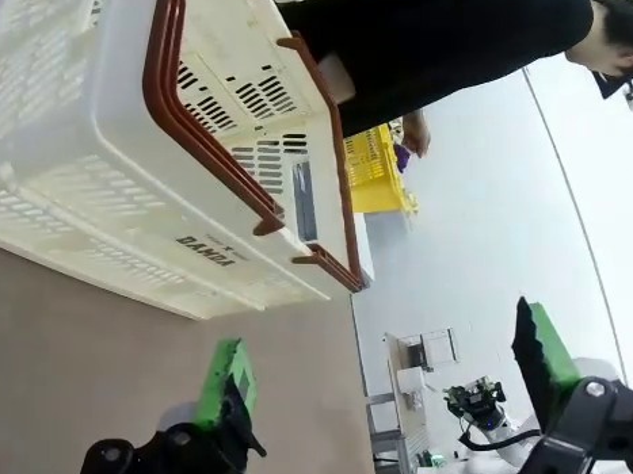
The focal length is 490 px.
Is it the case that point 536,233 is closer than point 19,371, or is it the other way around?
point 19,371

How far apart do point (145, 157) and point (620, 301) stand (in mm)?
4777

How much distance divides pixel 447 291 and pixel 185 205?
4.57m

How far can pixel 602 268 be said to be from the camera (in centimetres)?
411.1

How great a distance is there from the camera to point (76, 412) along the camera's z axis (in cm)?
35.3

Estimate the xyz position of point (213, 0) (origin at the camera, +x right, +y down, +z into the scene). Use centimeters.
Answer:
(-10.2, -22.4, 42.6)

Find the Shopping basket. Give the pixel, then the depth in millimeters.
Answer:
[98, 148], 216 millimeters

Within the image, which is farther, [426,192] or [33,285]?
[426,192]

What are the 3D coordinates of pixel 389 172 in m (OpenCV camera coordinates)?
(0.212, -0.187, 1.409)

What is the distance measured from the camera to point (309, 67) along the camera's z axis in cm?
53.5

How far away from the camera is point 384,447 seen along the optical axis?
275.9 cm

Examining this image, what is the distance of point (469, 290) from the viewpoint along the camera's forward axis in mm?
4542

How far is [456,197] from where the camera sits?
485.1 cm

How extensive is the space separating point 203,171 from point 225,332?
1.385 ft

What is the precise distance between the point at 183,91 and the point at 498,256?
4.43 m

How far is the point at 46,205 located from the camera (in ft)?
0.85

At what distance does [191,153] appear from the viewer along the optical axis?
0.23 meters

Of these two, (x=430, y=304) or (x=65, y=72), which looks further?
(x=430, y=304)
